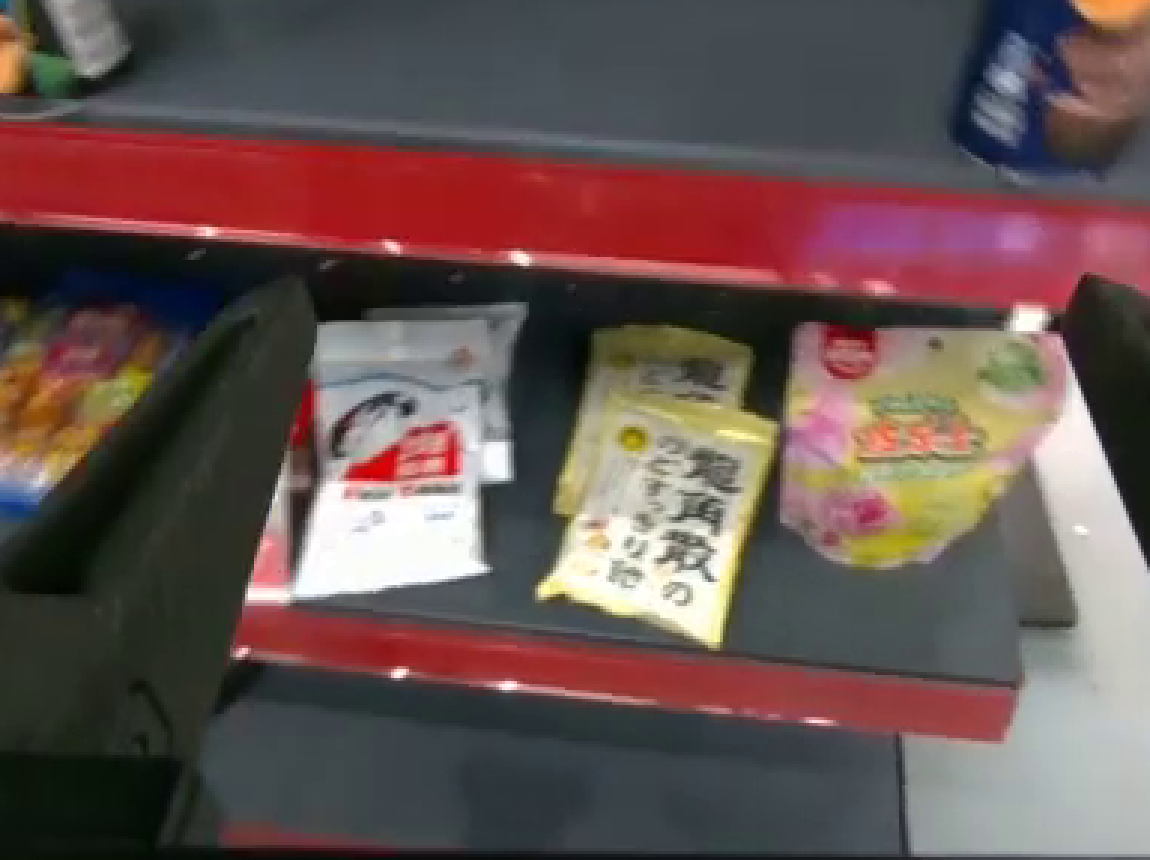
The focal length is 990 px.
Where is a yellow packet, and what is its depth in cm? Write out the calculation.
Position in the image: (682, 452)
Edges: (586, 490), (744, 534)
Size in pixels = √((744 − 586)² + (534 − 490)²) = 164 px
Actual size ≈ 12.0 cm
Depth = focal length × actual size / size in pixels = 990 × 12.0 / 164 = 72.4 cm
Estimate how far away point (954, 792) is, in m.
1.16
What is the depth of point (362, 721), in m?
1.06
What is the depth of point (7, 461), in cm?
74.9
